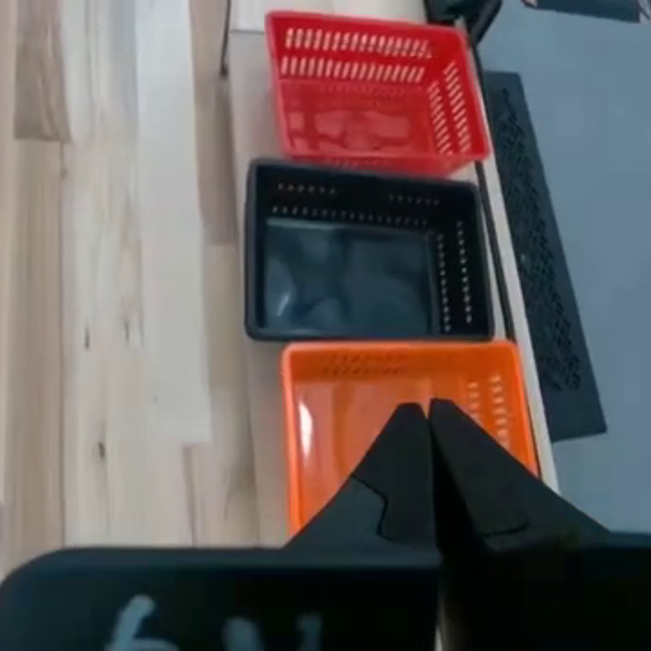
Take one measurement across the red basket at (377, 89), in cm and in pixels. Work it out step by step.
Actual size ≈ 15.8 cm
Edges: (274, 85), (479, 105)
Size in pixels = √((479 - 274)² + (105 - 85)²) = 206 px
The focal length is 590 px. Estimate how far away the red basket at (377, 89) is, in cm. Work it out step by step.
Distance from the camera = focal length × actual size / size in pixels = 590 × 15.8 / 206 = 45.3 cm
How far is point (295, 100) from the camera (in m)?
0.46
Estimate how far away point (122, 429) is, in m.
0.40
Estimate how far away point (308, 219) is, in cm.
42.4
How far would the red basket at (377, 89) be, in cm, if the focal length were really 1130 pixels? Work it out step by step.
Distance from the camera = focal length × actual size / size in pixels = 1130 × 15.8 / 206 = 86.7 cm
